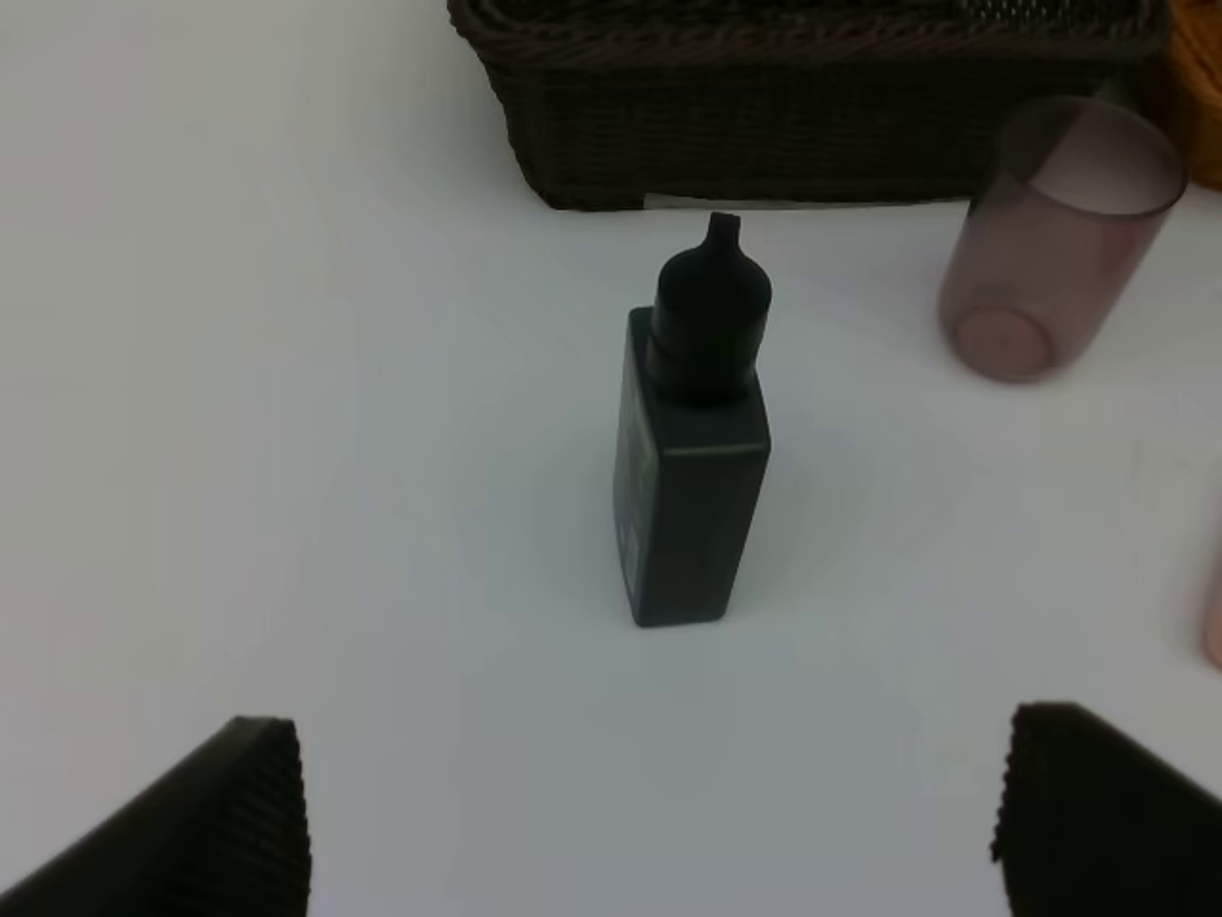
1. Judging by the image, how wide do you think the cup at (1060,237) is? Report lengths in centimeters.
roughly 6.5 cm
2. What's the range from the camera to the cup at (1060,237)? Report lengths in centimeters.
roughly 42.6 cm
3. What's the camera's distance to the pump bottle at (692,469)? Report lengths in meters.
roughly 0.333 m
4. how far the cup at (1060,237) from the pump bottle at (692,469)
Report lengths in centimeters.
roughly 18.8 cm
